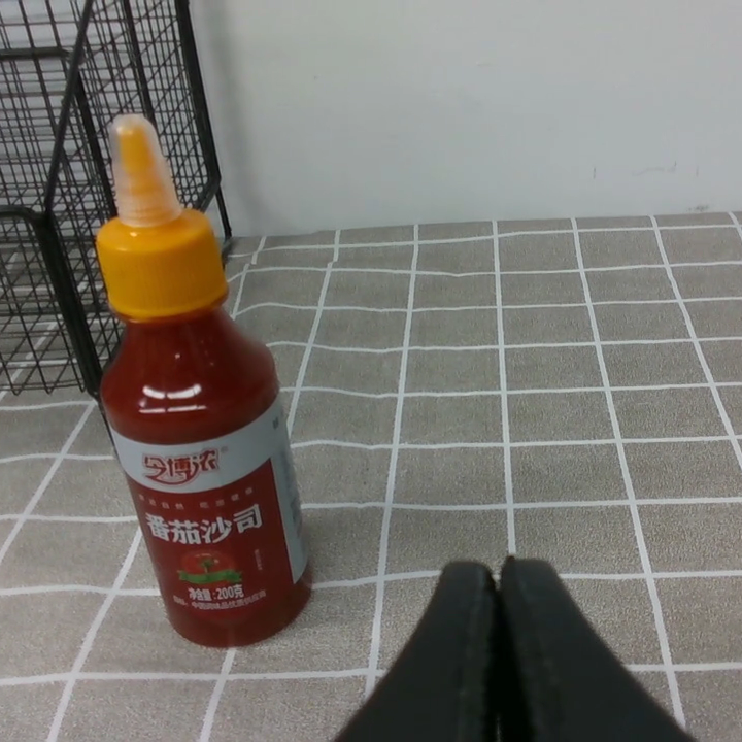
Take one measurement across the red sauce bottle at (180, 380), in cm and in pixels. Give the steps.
Physical size ≈ 5.1 cm
Endpoints: (102, 404), (270, 354)
Size in pixels = √((270 - 102)² + (404 - 354)²) = 175 px
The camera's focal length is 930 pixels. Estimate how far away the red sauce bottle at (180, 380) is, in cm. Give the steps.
Distance from the camera = focal length · physical size / size in pixels = 930 · 5.1 / 175 = 27.1 cm
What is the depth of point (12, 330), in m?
0.50
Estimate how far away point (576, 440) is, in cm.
41.5
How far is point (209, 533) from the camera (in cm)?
29.6
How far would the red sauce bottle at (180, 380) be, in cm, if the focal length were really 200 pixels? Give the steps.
Distance from the camera = focal length · physical size / size in pixels = 200 · 5.1 / 175 = 5.8 cm
